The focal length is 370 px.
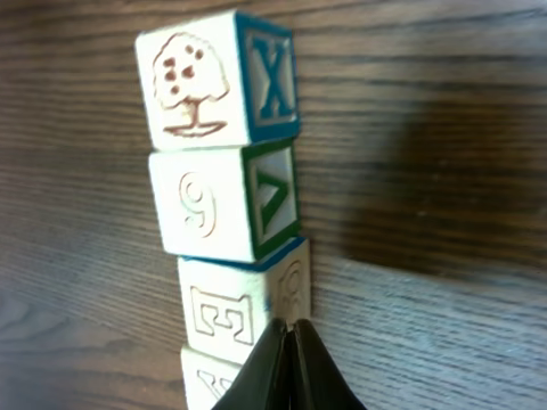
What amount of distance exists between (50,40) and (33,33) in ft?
0.04

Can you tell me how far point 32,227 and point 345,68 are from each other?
0.587 ft

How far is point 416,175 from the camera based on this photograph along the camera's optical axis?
0.10 m

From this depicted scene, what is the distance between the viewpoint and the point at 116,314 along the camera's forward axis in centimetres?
17.9

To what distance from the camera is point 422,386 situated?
113 millimetres

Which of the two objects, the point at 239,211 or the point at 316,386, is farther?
the point at 239,211

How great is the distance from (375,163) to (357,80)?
23 millimetres

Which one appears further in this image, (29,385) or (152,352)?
(29,385)

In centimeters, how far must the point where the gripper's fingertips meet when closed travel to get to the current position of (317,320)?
3.3

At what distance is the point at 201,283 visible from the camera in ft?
0.34

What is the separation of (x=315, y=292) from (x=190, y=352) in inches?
1.69

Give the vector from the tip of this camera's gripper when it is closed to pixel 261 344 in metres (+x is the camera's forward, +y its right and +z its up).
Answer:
(-0.018, -0.006, 0.005)

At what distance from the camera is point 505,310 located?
9.6 cm

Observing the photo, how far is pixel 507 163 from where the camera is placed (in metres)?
0.09

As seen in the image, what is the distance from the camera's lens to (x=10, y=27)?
0.532 feet

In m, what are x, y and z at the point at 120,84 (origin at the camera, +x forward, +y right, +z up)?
(0.140, -0.057, 0.045)

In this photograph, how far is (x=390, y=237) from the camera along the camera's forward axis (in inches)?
4.18

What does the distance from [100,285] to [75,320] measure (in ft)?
0.12

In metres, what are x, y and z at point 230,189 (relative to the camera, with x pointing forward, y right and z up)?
(0.091, -0.010, 0.004)

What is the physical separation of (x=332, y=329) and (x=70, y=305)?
14.6cm

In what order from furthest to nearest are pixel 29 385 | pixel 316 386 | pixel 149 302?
pixel 29 385 > pixel 149 302 > pixel 316 386

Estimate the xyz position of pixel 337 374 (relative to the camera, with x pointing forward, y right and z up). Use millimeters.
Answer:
(65, 11, -30)

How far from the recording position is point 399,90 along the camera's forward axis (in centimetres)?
9.5

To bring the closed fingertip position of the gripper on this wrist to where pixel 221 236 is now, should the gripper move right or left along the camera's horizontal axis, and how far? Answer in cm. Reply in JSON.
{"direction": "left", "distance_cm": 1.7}

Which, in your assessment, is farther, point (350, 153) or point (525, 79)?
point (350, 153)

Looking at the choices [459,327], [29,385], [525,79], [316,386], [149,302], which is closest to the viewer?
[316,386]

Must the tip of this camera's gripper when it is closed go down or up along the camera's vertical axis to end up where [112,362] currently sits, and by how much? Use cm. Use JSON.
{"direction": "down", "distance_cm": 4.6}
